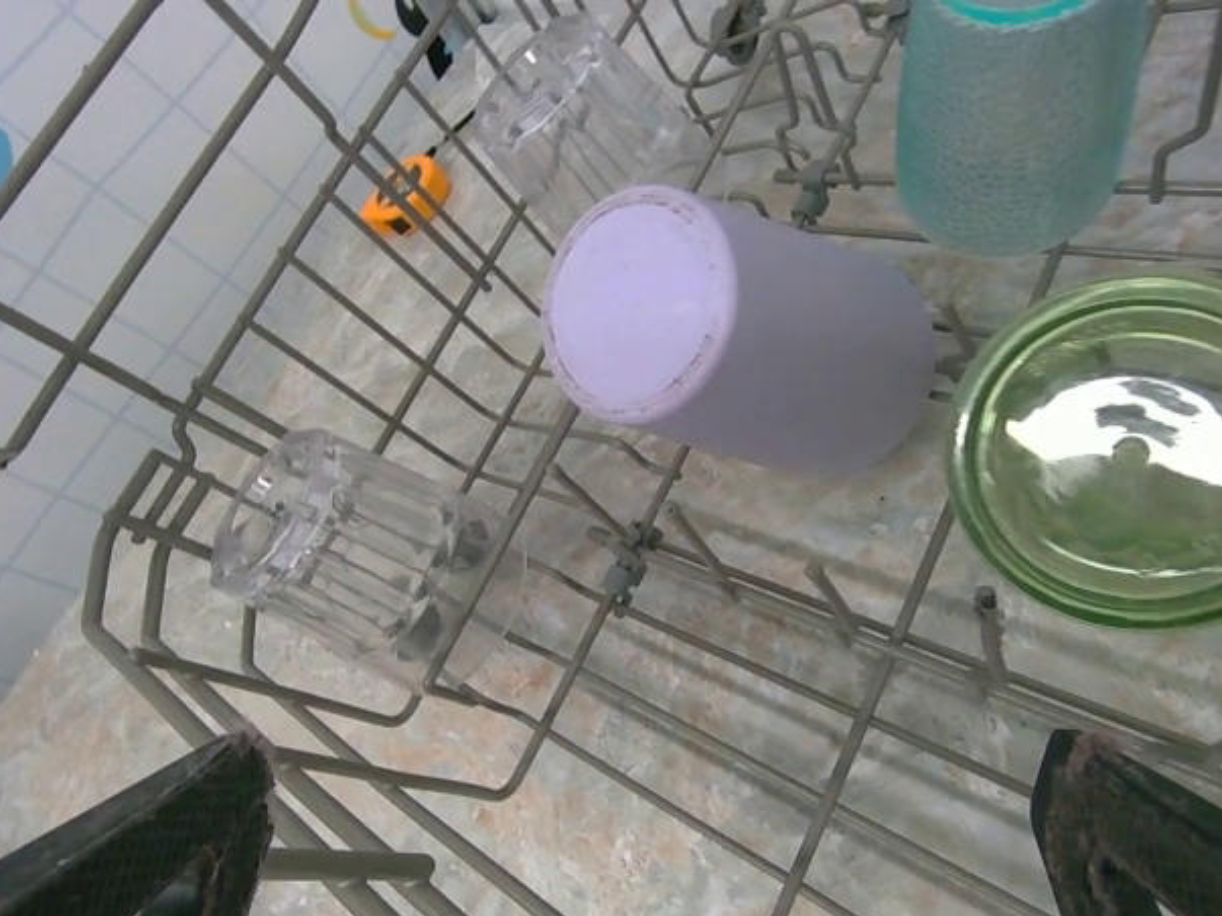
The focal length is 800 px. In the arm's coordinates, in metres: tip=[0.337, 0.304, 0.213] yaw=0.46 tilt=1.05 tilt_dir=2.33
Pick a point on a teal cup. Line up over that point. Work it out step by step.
Teal cup: pixel (1014, 112)
Spot straight below the gripper: (940, 881)
Gap right in the picture ≈ 0.074 m
Gap up in the picture ≈ 0.191 m
Picture right, in the arm's axes = (cos(yaw), sin(yaw)) = (cos(0.46), sin(0.46)) = (0.896, 0.444)
Picture up, in the arm's axes = (-sin(yaw), cos(yaw)) = (-0.444, 0.896)
Move = gap right * picture right + gap up * picture up = 0.074 * (0.896, 0.444) + 0.191 * (-0.444, 0.896) = (-0.019, 0.204) m
Target = tip + move = (0.337, 0.304) + (-0.019, 0.204) = (0.318, 0.508) m
Distance to move = sqrt((-0.019)^2 + 0.204^2) = 0.205 m
Already lined up (within 0.02 m)? 0.205 >= 0.02, so no
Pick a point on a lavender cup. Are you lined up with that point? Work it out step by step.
Lavender cup: pixel (736, 335)
Spot straight below the gripper: (940, 881)
Gap right in the picture ≈ -0.002 m
Gap up in the picture ≈ 0.107 m
Picture right, in the arm's axes = (cos(yaw), sin(yaw)) = (cos(0.46), sin(0.46)) = (0.896, 0.444)
Picture up, in the arm's axes = (-sin(yaw), cos(yaw)) = (-0.444, 0.896)
Move = gap right * picture right + gap up * picture up = -0.002 * (0.896, 0.444) + 0.107 * (-0.444, 0.896) = (-0.049, 0.095) m
Target = tip + move = (0.337, 0.304) + (-0.049, 0.095) = (0.288, 0.399) m
Distance to move = sqrt((-0.049)^2 + 0.095^2) = 0.107 m
Lined up (within 0.02 m)? 0.107 >= 0.02, so no
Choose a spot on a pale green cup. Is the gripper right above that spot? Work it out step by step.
Pale green cup: pixel (1129, 452)
Spot straight below the gripper: (940, 881)
Gap right in the picture ≈ 0.066 m
Gap up in the picture ≈ 0.054 m
Picture right, in the arm's axes = (cos(yaw), sin(yaw)) = (cos(0.46), sin(0.46)) = (0.896, 0.444)
Picture up, in the arm's axes = (-sin(yaw), cos(yaw)) = (-0.444, 0.896)
Move = gap right * picture right + gap up * picture up = 0.066 * (0.896, 0.444) + 0.054 * (-0.444, 0.896) = (0.035, 0.078) m
Target = tip + move = (0.337, 0.304) + (0.035, 0.078) = (0.372, 0.382) m
Distance to move = sqrt(0.035^2 + 0.078^2) = 0.085 m
Lined up (within 0.02 m)? 0.085 >= 0.02, so no
